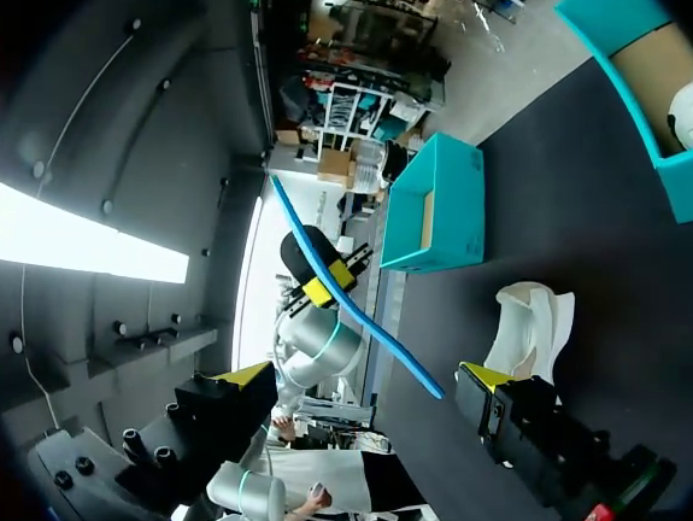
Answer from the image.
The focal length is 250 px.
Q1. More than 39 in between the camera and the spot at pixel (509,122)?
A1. no

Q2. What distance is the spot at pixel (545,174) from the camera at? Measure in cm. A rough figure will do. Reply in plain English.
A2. The distance between the lens and the spot at pixel (545,174) is 33 cm.

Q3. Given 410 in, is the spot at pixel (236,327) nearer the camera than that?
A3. yes

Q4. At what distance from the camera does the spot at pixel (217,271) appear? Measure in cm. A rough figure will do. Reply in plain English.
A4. The spot at pixel (217,271) appears at a camera distance of 464 cm.

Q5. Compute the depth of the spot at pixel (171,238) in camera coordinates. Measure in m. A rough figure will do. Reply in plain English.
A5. The distance from the camera to the spot at pixel (171,238) is 3.22 m.

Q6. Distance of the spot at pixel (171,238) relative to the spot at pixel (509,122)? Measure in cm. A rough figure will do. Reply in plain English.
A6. Straight-line distance, the spot at pixel (509,122) to the spot at pixel (171,238): 413 cm.

